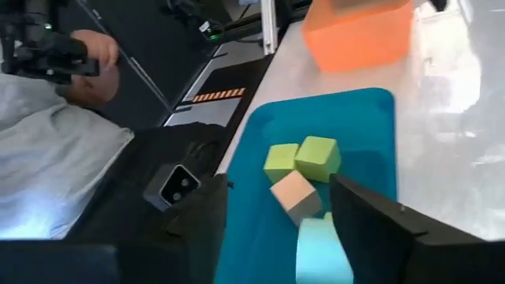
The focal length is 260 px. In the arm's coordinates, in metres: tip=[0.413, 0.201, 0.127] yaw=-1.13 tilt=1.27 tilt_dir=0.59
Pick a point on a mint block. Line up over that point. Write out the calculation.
Mint block: at (323, 252)
Spot straight below the gripper: (317, 252)
Error right in the image ≈ 0.004 m
Error up in the image ≈ 0.001 m
Image right, in the arm's axes = (cos(yaw), sin(yaw)) = (cos(-1.13), sin(-1.13)) = (0.427, -0.904)
Image up, in the arm's axes = (-sin(yaw), cos(yaw)) = (0.904, 0.427)
Move = error right × image right + error up × image up = 0.004 × (0.427, -0.904) + 0.001 × (0.904, 0.427) = (0.003, -0.003) m
Goal = tip + move = (0.413, 0.201) + (0.003, -0.003) = (0.416, 0.198) m
Distance to move = √(0.003² + (-0.003)²) = 0.004 m
Lined up already (within 0.02 m)? 0.004 < 0.02, so yes
